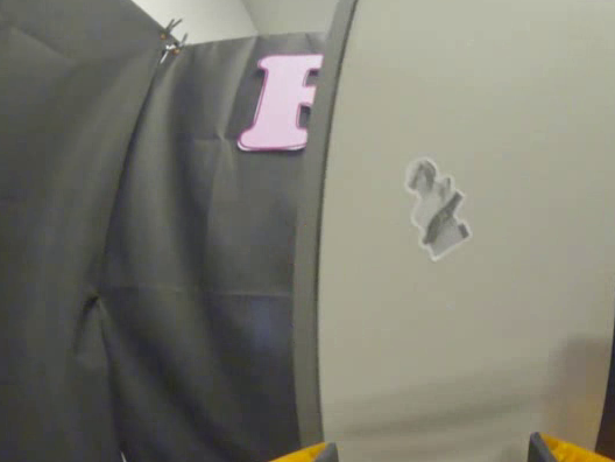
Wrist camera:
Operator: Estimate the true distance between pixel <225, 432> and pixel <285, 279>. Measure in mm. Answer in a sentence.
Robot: Taking depth into account, pixel <225, 432> and pixel <285, 279> are 445 millimetres apart.
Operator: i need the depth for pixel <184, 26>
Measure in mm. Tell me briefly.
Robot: Pixel <184, 26> lies at roughly 1094 millimetres from the camera.
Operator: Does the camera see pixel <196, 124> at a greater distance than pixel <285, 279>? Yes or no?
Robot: yes
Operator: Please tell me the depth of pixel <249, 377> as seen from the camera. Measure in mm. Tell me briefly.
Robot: Looking through the camera, pixel <249, 377> is about 777 millimetres away.
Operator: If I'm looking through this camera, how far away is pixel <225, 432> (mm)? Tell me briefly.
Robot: By my estimate, pixel <225, 432> is 761 millimetres from the camera.
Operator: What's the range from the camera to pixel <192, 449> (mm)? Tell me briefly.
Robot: The distance between the lens and pixel <192, 449> is 754 millimetres.
